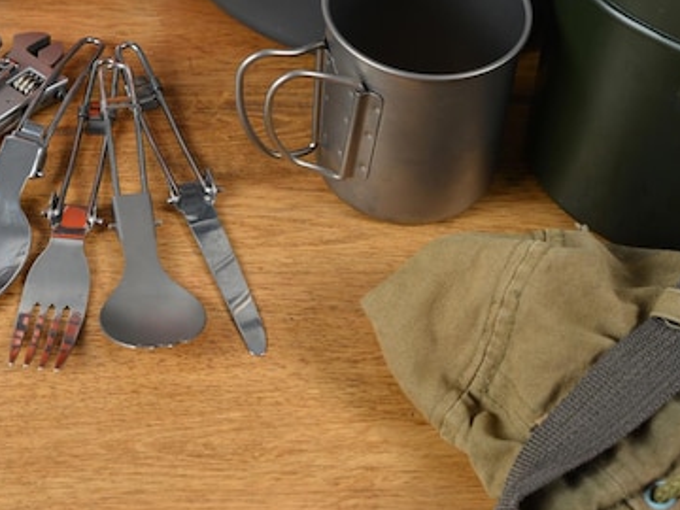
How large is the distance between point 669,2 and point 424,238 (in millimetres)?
173

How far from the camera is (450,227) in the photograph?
679 millimetres

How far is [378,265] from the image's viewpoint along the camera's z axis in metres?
0.66

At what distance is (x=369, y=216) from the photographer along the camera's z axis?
68 centimetres

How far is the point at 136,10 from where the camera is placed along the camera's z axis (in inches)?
30.2

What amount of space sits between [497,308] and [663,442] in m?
0.09

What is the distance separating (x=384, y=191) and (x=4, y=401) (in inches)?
8.2

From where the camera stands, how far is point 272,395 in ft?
1.97

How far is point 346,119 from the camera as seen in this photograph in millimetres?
630

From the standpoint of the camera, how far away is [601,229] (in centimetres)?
67

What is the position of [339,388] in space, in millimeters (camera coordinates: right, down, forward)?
(0, 61, 607)

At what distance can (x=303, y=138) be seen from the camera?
713 mm

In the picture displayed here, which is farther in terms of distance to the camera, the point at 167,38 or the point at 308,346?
the point at 167,38

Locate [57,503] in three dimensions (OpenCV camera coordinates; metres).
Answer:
(-0.12, 0.10, 0.55)

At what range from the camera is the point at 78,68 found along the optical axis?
73 centimetres

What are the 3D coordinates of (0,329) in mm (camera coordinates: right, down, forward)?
(-157, 35, 613)

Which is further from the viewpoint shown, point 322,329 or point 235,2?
point 235,2

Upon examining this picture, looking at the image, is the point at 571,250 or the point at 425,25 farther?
the point at 425,25

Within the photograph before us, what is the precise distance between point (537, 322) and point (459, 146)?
11cm

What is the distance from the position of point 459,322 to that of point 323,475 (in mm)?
89

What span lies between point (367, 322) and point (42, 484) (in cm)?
17
